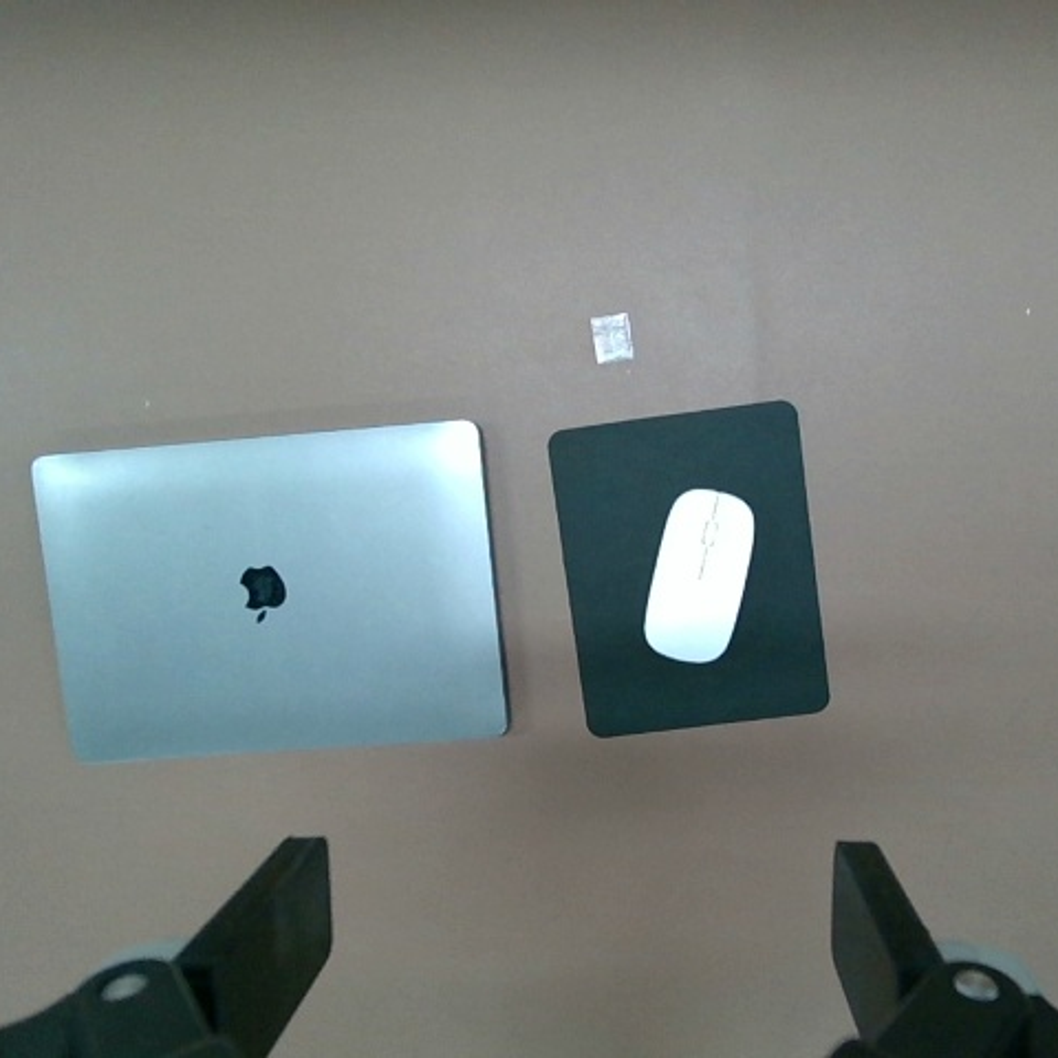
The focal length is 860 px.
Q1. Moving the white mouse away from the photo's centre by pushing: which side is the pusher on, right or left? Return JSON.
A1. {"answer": "left"}

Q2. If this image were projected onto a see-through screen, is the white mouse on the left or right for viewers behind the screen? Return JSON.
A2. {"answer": "left"}

